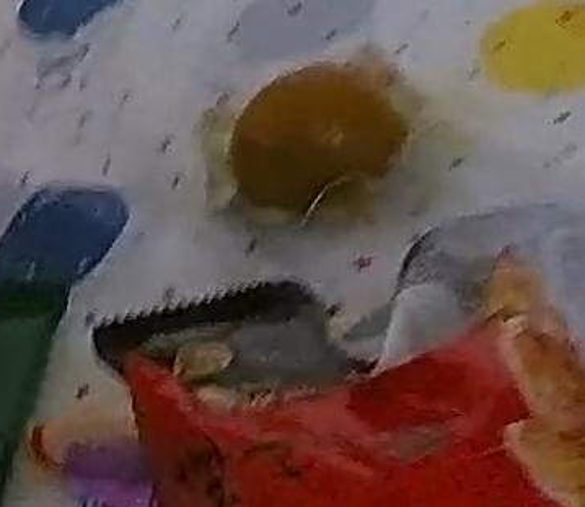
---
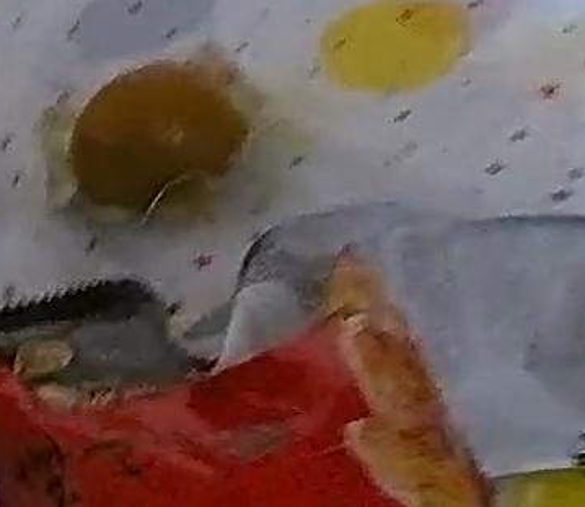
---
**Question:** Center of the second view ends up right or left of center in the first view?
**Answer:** right

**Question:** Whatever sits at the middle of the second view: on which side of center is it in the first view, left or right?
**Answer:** right

